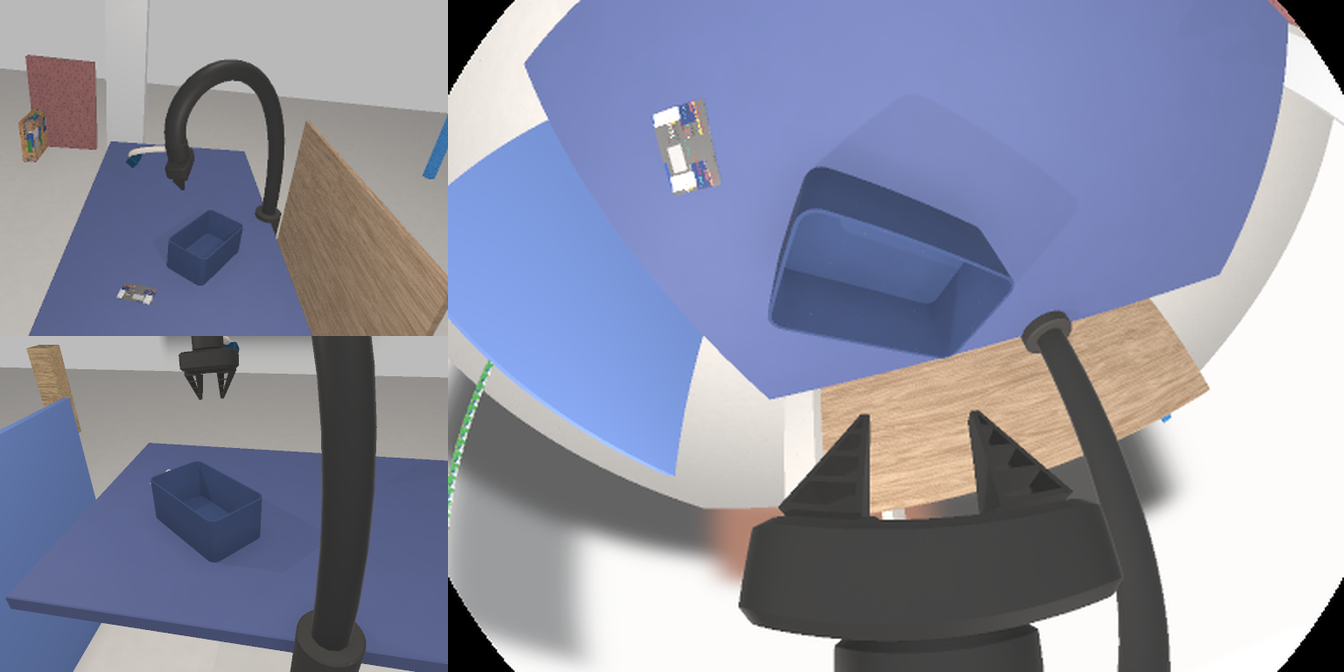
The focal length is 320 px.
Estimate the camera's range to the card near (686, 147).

20.3 centimeters

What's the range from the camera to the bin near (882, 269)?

35.2 centimeters

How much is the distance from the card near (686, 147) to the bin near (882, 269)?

24.5 centimeters

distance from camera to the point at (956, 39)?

17.3 centimeters

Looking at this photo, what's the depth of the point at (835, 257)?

32.9 centimeters

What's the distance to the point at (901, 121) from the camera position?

23.0 centimeters

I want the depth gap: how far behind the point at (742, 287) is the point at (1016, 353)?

45.5 centimeters

